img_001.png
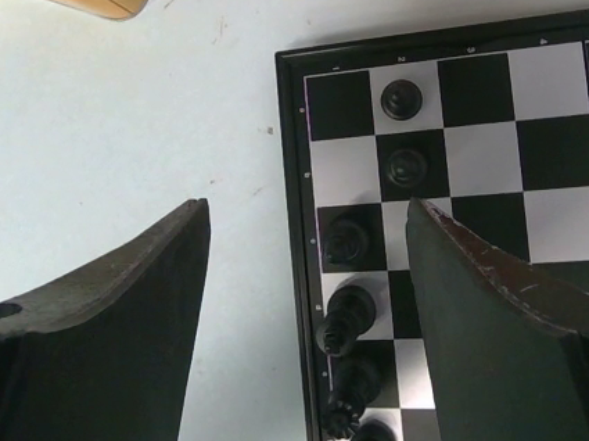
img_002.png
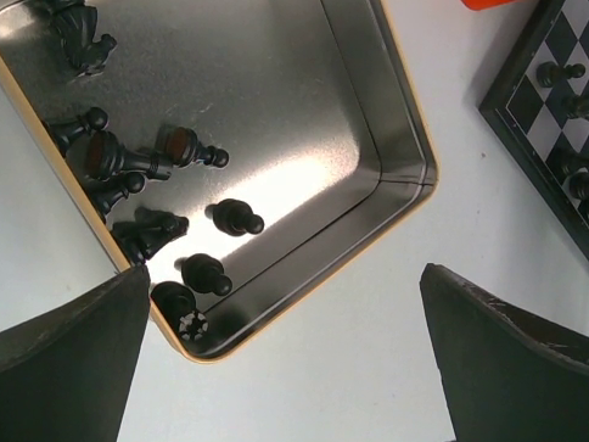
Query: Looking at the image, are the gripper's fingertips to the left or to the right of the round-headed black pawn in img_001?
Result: Left
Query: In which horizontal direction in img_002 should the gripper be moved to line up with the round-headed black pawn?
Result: Left
